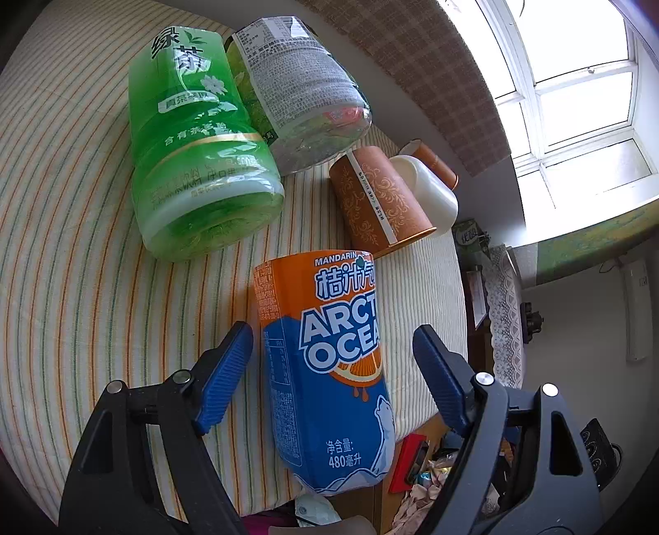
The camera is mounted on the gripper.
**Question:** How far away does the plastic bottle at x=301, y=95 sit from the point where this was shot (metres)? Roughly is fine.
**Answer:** About 0.11 metres

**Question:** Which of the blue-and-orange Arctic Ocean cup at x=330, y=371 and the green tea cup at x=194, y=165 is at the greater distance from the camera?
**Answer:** The blue-and-orange Arctic Ocean cup

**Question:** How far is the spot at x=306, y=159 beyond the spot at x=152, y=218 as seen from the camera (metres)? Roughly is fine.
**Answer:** About 0.10 metres

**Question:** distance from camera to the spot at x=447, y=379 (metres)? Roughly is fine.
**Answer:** About 0.08 metres

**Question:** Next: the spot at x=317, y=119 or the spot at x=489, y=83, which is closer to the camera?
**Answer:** The spot at x=317, y=119

